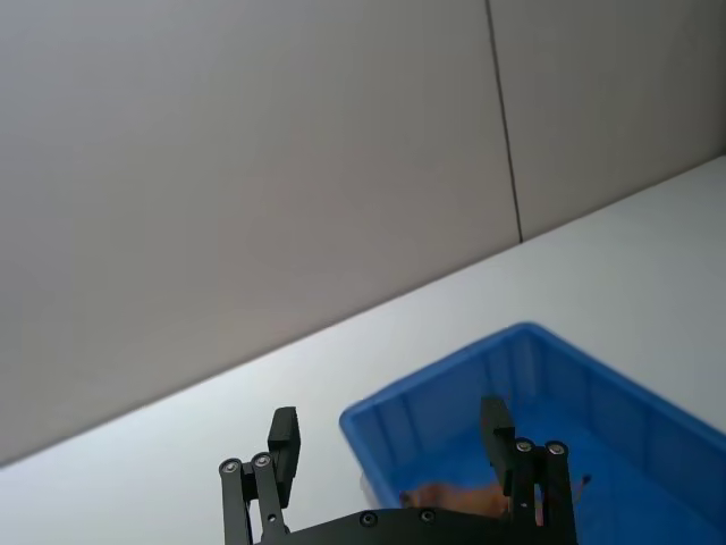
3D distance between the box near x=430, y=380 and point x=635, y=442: 0.138 m
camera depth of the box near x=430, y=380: 0.334 m
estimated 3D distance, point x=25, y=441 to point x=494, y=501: 0.500 m
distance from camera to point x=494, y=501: 0.280 m
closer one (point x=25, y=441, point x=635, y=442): point x=635, y=442
